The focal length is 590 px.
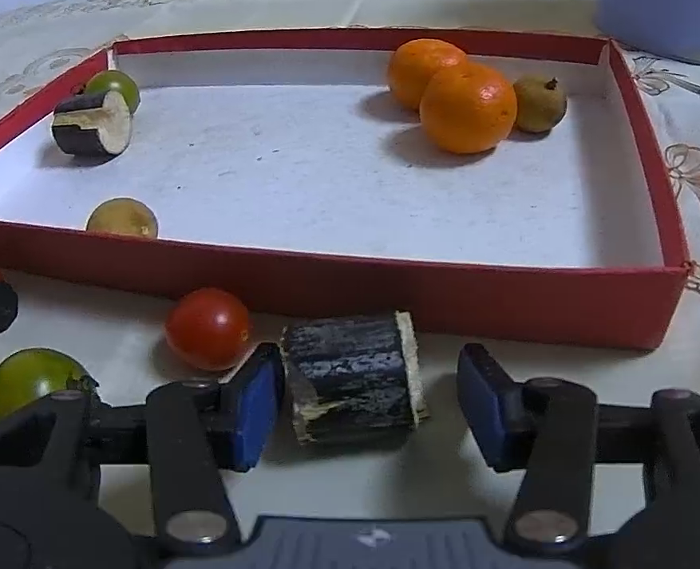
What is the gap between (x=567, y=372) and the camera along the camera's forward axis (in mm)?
170

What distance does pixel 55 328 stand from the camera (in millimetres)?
205

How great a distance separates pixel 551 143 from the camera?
0.265 m

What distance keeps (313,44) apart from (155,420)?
290 mm

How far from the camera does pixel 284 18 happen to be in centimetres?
46.8

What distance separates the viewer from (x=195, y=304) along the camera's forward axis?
0.179m

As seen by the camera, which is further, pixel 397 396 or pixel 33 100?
pixel 33 100

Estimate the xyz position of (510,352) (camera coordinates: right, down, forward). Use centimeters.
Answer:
(4.9, 2.1, 17.8)

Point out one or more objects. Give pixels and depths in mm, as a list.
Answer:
- red tray (302, 277): 179 mm

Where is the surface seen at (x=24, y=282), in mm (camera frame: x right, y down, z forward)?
(-137, 3, 225)

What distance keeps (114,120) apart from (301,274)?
0.597 feet

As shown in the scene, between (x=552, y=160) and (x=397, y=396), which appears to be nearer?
(x=397, y=396)

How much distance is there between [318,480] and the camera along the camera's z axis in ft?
0.502

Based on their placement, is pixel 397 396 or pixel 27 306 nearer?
pixel 397 396

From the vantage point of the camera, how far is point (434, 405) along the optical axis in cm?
16.8

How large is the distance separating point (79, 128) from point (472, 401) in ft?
0.846

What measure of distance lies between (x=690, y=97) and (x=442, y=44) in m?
0.154

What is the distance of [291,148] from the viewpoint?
0.287 metres
